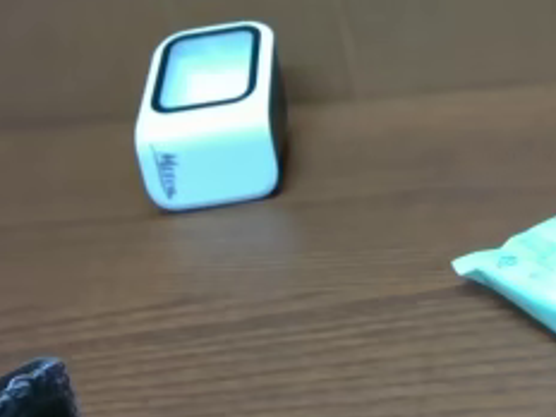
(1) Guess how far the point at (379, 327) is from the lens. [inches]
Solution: Close to 15.6 in.
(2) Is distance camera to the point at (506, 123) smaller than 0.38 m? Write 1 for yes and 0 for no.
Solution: 0
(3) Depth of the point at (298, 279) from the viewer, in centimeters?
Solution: Estimated at 45.3 cm.
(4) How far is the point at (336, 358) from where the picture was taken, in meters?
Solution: About 0.388 m.
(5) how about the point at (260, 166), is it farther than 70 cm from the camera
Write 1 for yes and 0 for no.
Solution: 0
